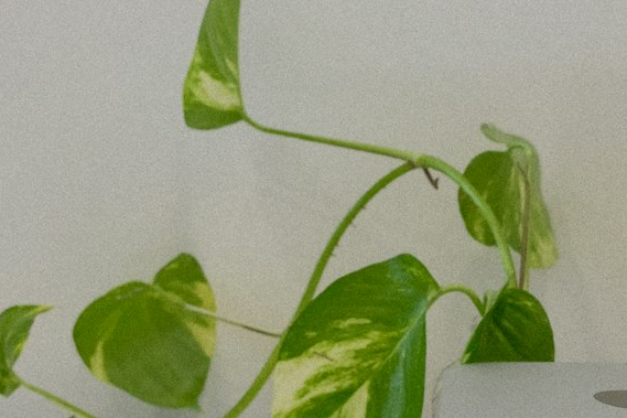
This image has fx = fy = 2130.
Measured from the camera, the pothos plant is 997 mm away.
